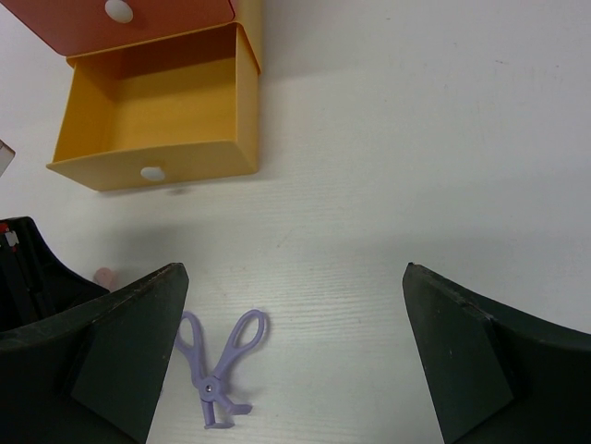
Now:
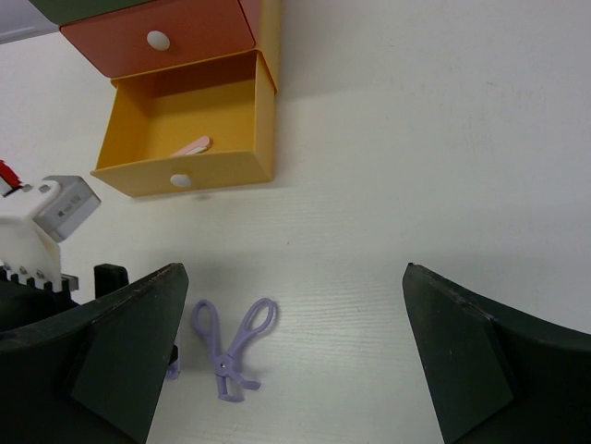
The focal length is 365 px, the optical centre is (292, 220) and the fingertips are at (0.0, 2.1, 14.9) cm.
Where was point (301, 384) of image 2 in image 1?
[297, 406]
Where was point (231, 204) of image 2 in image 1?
[211, 199]
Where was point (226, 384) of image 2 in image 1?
[213, 410]
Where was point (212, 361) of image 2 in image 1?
[197, 384]
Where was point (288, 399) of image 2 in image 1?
[283, 421]
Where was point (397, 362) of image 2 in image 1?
[398, 368]
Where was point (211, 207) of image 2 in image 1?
[188, 203]
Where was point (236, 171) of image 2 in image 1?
[217, 163]
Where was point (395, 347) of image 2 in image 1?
[396, 353]
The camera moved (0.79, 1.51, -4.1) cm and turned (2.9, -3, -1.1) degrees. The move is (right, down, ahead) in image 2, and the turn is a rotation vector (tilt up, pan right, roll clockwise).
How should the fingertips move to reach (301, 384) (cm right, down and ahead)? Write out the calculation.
Match in image 1: (297, 406)
Lens distortion: small
Corrected for the turn = (297, 406) rotated by (-2.9, 3, 1.1) degrees = (313, 431)
Disparity in y = 431 - 384 = 47 px
Pixels from centre = 431 - 220 = 211 px
Depth = (focal length * move down - pixels from centre * move ahead) / disparity = (365 * 1.51 - 211 * (-4.1)) / 47 = (551.15 - (-865.1)) / 47 = 1416.25 / 47 = 30.1 cm
Right of the camera = (x - centre x) * depth / focal length = (301 - 292) * 30.1 / 365 = 0.7 cm
Down from the camera = (y - centre y) * depth / focal length = (384 - 220) * 30.1 / 365 = 13.5 cm
From the fingertips = (right, down, depth) - fingertips = (0.7, 13.5, 30.1) - (0.0, 2.1, 14.9) = (0.7, 11.4, 15.2) cm
Would closing now pinch that exact spot? no
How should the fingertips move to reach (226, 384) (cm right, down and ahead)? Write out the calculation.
Match in image 1: (213, 410)
Lens distortion: small
Corrected for the turn = (213, 410) rotated by (-2.9, 3, 1.1) degrees = (227, 431)
Disparity in y = 431 - 384 = 47 px
Pixels from centre = 431 - 220 = 211 px
Depth = (focal length * move down - pixels from centre * move ahead) / disparity = (365 * 1.51 - 211 * (-4.1)) / 47 = (551.15 - (-865.1)) / 47 = 1416.25 / 47 = 30.1 cm
Right of the camera = (x - centre x) * depth / focal length = (226 - 292) * 30.1 / 365 = -5.4 cm
Down from the camera = (y - centre y) * depth / focal length = (384 - 220) * 30.1 / 365 = 13.5 cm
From the fingertips = (right, down, depth) - fingertips = (-5.4, 13.5, 30.1) - (0.0, 2.1, 14.9) = (-5.4, 11.4, 15.2) cm
Would closing now pinch that exact spot? no
